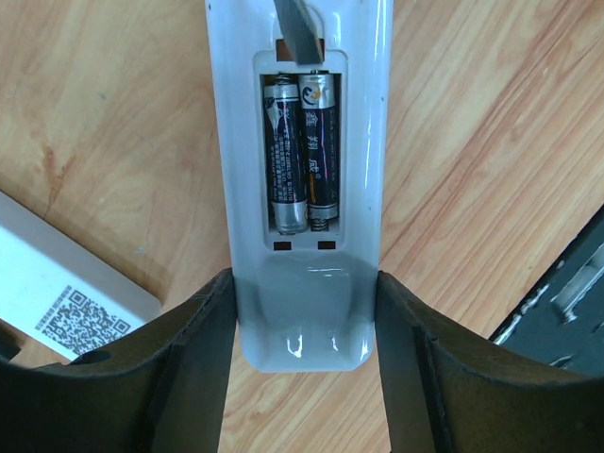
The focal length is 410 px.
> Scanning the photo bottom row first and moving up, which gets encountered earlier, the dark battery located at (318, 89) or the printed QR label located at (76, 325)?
The printed QR label
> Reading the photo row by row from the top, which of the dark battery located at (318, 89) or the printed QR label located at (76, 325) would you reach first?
The dark battery
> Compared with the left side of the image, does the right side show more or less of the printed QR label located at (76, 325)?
Less
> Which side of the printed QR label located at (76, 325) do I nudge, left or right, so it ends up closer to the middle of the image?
Left
